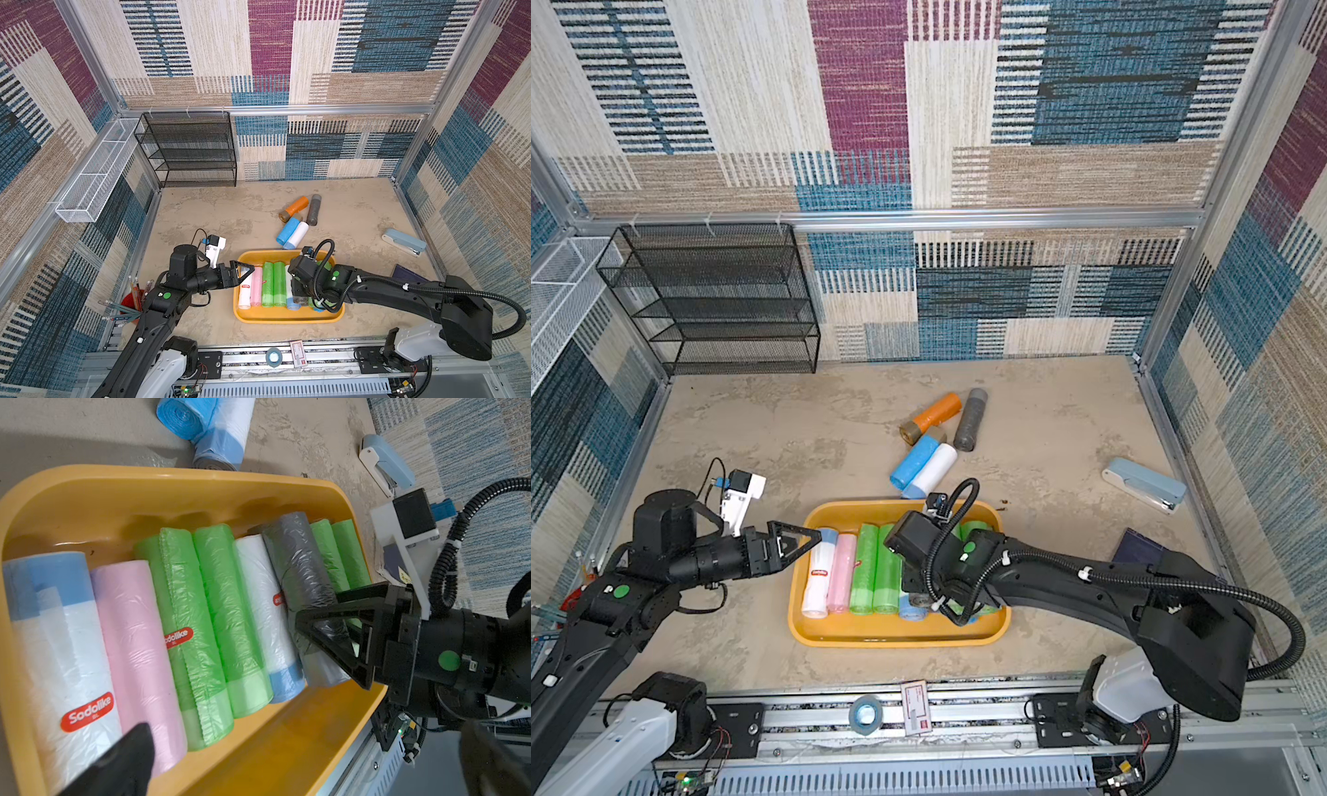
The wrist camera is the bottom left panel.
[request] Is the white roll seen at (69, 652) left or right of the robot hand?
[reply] Looks like left.
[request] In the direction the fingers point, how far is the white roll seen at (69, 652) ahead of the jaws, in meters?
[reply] Roughly 0.066 m.
